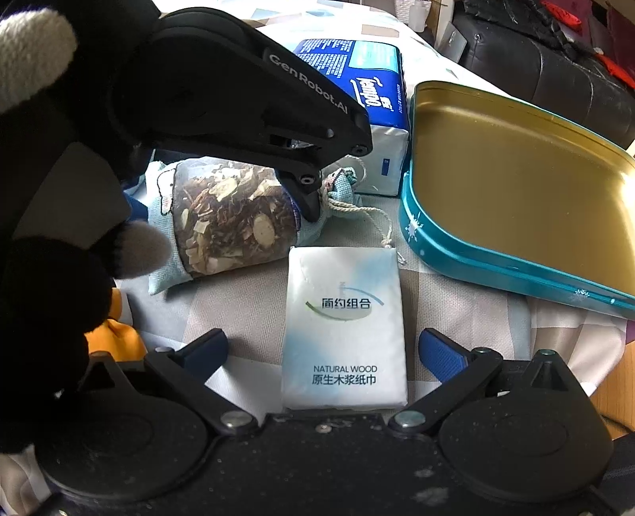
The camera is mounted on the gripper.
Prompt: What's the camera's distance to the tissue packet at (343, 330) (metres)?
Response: Somewhere near 0.113 m.

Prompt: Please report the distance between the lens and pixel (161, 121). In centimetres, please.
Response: Roughly 7.3 cm from the viewpoint.

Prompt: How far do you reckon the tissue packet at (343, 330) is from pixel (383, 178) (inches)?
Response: 4.0 in or so.

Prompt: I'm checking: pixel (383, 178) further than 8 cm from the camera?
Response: Yes

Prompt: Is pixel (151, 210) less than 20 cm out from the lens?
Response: Yes

